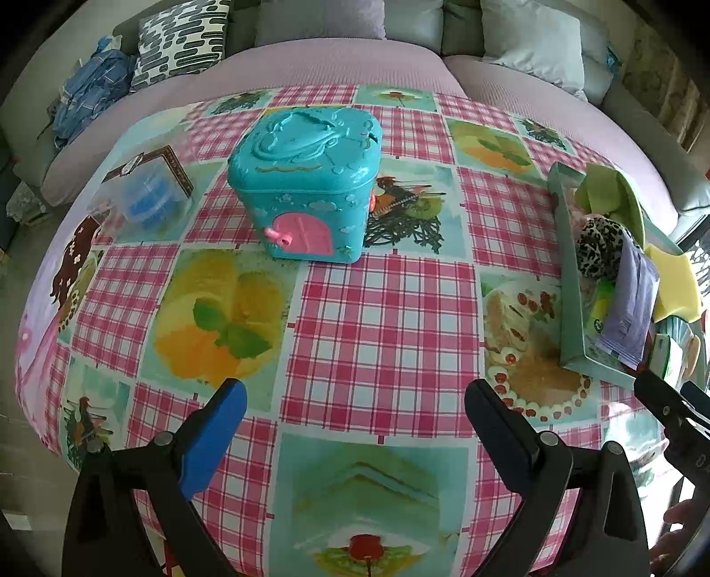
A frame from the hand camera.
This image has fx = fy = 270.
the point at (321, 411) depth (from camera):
0.154 m
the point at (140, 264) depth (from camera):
0.200 m
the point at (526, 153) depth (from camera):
0.265 m
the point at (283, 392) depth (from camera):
0.158 m
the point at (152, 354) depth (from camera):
0.165 m
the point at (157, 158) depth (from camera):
0.173 m
